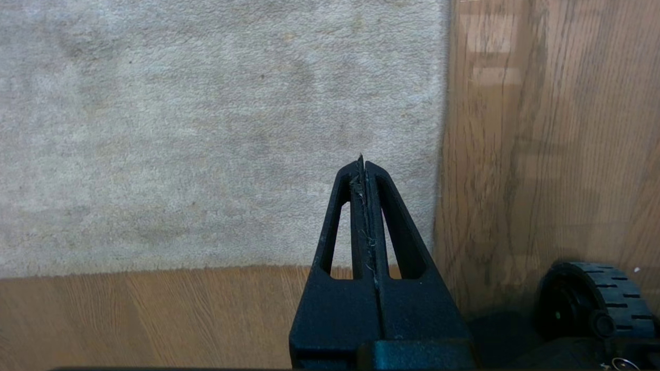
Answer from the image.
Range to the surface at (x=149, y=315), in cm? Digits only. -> 59.6
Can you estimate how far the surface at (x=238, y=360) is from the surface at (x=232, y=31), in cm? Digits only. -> 54.5
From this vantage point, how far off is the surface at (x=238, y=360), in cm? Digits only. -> 61.8
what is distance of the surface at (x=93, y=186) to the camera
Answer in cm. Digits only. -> 49.6
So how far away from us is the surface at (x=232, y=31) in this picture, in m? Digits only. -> 0.406
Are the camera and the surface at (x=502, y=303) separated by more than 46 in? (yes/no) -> no
